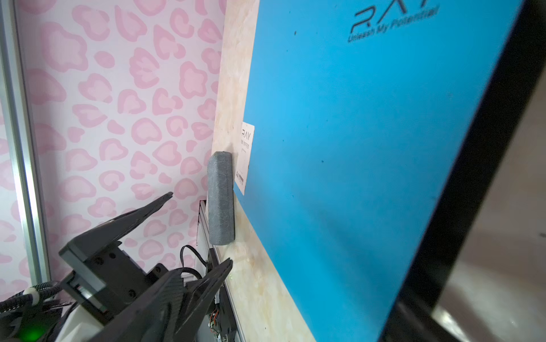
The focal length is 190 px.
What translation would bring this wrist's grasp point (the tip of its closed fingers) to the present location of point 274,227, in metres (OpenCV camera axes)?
(0.004, -0.004, 0.075)

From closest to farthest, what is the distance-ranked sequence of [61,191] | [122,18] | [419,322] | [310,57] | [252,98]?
1. [419,322]
2. [310,57]
3. [252,98]
4. [122,18]
5. [61,191]

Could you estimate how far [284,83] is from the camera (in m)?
0.17

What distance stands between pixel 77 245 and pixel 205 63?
0.52 meters

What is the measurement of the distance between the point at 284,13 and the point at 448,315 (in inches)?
8.95

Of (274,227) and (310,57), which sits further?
(274,227)

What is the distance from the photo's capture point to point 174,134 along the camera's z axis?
0.57m

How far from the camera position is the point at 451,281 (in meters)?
0.09

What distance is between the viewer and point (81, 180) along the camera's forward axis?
50.6 centimetres

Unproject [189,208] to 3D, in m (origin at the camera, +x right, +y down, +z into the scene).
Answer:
(-0.283, 0.119, 0.661)

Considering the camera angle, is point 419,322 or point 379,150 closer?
point 419,322

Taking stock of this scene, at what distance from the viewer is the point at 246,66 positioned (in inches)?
12.74

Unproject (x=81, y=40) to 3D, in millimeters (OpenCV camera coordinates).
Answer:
(-425, -274, 428)

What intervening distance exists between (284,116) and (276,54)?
6.7 centimetres

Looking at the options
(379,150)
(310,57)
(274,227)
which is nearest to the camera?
(379,150)

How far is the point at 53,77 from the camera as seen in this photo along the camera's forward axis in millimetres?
427

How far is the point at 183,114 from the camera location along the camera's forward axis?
0.56 meters

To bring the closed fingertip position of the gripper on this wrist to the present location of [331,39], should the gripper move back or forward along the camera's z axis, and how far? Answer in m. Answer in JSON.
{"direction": "forward", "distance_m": 0.021}

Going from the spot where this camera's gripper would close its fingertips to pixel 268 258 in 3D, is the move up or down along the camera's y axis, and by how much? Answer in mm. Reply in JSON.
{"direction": "down", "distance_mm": 51}

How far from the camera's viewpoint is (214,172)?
36.5 centimetres

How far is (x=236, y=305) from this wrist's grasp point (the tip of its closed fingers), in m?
0.29

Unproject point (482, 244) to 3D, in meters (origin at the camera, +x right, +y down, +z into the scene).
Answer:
(0.086, 0.028, 0.078)

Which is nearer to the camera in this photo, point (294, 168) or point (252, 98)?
point (294, 168)

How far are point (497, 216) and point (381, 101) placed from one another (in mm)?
61

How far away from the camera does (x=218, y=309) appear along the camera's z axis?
1.236ft

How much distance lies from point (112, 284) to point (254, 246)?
157 millimetres

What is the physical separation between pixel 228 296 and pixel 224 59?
477 mm
